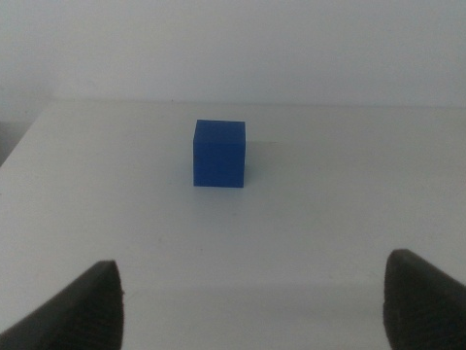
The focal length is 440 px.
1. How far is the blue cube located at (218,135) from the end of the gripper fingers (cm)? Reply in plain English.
The separation between the fingertips and the blue cube located at (218,135) measures 31.3 cm.
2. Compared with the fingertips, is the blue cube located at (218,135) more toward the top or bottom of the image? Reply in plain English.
The blue cube located at (218,135) is nearer the top of the image than the fingertips.
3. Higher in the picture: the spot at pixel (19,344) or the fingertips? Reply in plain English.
In the picture, the fingertips appear higher than the spot at pixel (19,344).
